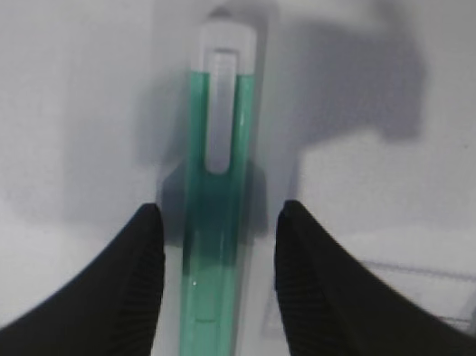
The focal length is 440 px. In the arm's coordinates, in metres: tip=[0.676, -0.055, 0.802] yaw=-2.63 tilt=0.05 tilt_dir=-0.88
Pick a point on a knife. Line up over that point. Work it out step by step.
Knife: at (215, 221)
Spot straight below the gripper: (217, 215)
Error right in the image ~ -0.001 m
Error up in the image ~ 0.002 m
Image right, in the arm's axes = (cos(yaw), sin(yaw)) = (cos(-2.63), sin(-2.63)) = (-0.872, -0.490)
Image up, in the arm's axes = (-sin(yaw), cos(yaw)) = (0.490, -0.872)
Move = error right * image right + error up * image up = -0.001 * (-0.872, -0.490) + 0.002 * (0.490, -0.872) = (0.002, -0.001) m
Target = tip + move = (0.676, -0.055) + (0.002, -0.001) = (0.678, -0.056) m
Length of the move = sqrt(0.002**2 + (-0.001)**2) = 0.002 m
Lined up already (within 0.02 m)? 0.002 < 0.02, so yes
